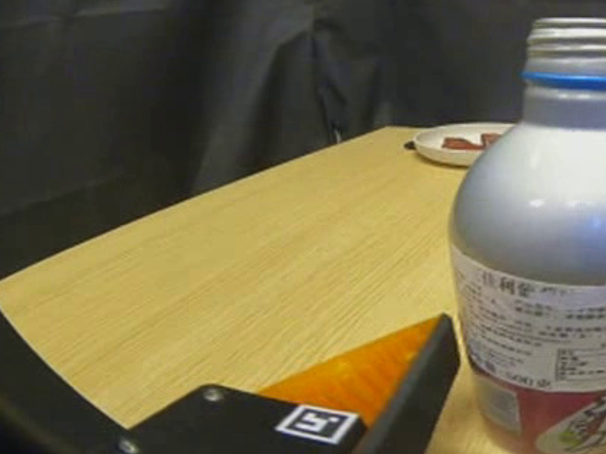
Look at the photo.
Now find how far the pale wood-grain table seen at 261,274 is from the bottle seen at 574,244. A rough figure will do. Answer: 301 millimeters
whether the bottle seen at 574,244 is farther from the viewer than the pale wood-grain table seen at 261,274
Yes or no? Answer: no
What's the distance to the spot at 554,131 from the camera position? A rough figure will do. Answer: I'd estimate 100 millimeters.
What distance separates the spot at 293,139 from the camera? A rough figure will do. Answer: Depth: 1087 millimeters.
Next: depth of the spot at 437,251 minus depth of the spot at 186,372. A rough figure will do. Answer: The spot at 437,251 sits 99 millimeters further back.
